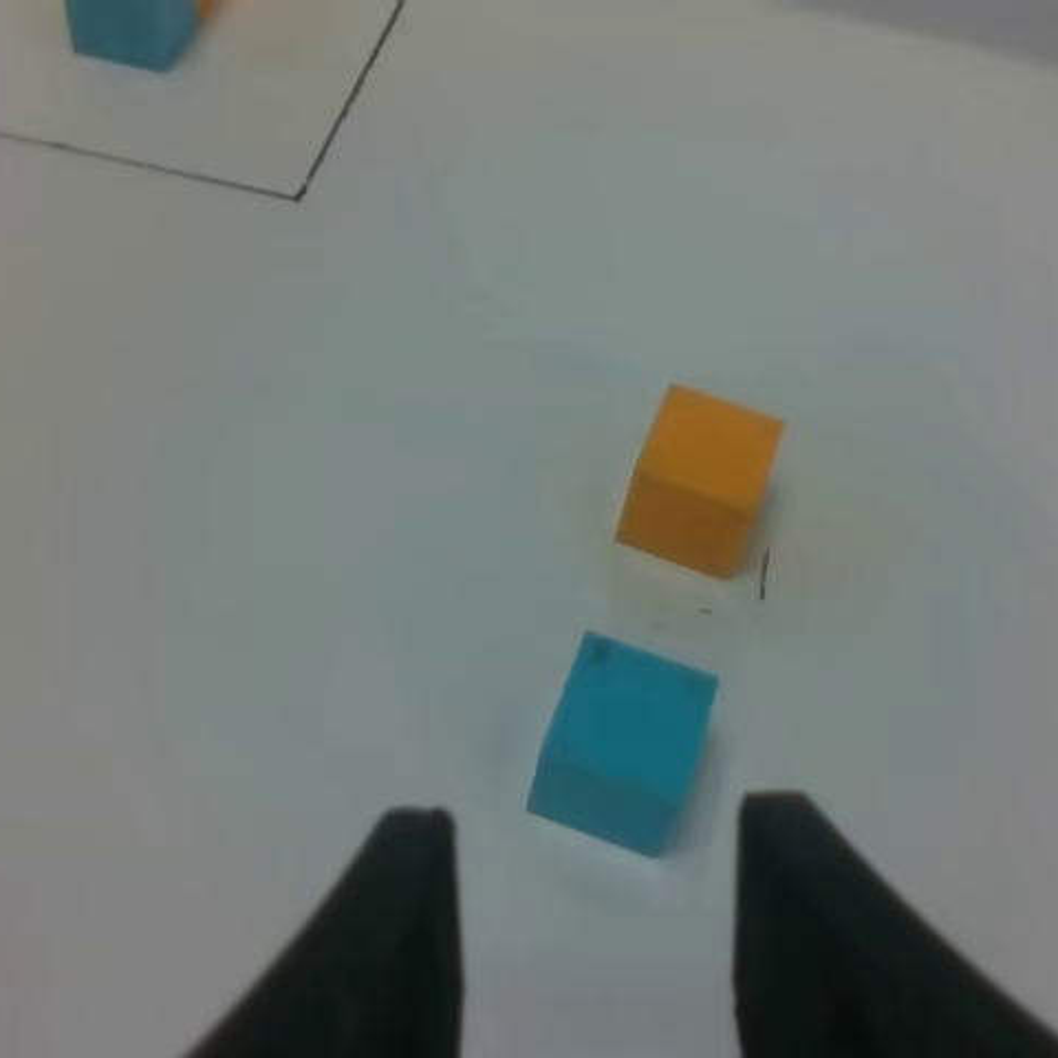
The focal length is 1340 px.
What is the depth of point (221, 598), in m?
0.41
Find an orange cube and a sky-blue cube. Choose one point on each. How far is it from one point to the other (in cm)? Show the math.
Orange cube: at (699, 481), depth ~ 41.8 cm
Sky-blue cube: at (627, 741), depth ~ 36.0 cm
Difference in the image plane ~ 7.7 cm
Depth difference = 41.8 - 36.0 = 5.8 cm
Total distance = sqrt(difference in the image plane**2 + depth difference**2) = sqrt(7.7**2 + 5.8**2) = 9.6 cm
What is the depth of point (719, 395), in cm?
49.8
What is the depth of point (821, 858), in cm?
10.2
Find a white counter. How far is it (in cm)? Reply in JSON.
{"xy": [162, 554], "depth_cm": 42.2}
